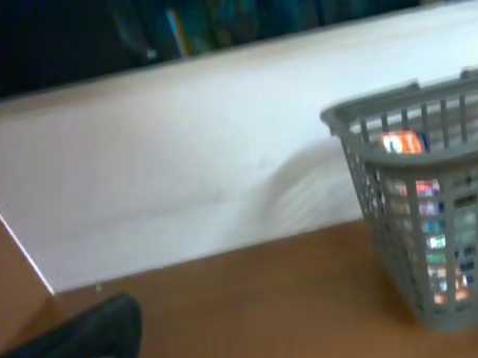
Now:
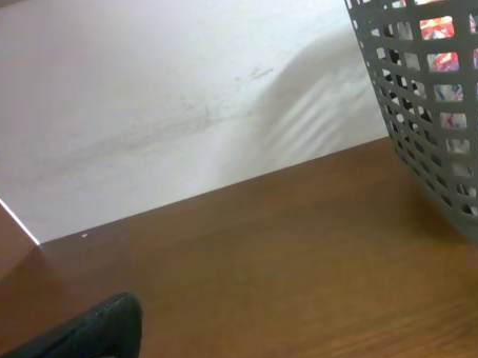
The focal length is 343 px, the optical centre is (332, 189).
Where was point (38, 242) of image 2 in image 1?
[53, 291]
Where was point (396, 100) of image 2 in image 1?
[373, 218]
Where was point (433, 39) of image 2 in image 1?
[398, 210]
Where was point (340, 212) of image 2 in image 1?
[326, 288]
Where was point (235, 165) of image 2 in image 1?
[237, 234]
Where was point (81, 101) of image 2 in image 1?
[114, 177]
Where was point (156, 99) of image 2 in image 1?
[177, 179]
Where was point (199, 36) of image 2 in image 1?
[220, 134]
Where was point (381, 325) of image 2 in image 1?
out of view
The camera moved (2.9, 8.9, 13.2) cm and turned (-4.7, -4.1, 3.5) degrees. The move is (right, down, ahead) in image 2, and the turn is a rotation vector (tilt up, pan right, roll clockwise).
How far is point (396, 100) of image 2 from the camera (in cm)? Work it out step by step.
Same point in image 1: (373, 218)
Lens distortion: small
Corrected for the turn = (373, 218) rotated by (4.7, 4.1, -3.5) degrees = (399, 187)
Shift in y = 187 - 100 = 87 px
Pixels from centre = 187 - 189 = -2 px
Depth = (focal length * move down - pixels from centre * move ahead) / shift = (343 * 8.9 - (-2) * 13.2) / 87 = (3052.7 - (-26.4)) / 87 = 3079.1 / 87 = 35.4 cm
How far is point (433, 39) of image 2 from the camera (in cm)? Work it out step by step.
Same point in image 1: (398, 210)
Lens distortion: small
Corrected for the turn = (398, 210) rotated by (4.7, 4.1, -3.5) degrees = (424, 177)
Shift in y = 177 - 39 = 138 px
Pixels from centre = 177 - 189 = -12 px
Depth = (focal length * move down - pixels from centre * move ahead) / shift = (343 * 8.9 - (-12) * 13.2) / 138 = (3052.7 - (-158.4)) / 138 = 3211.1 / 138 = 23.3 cm
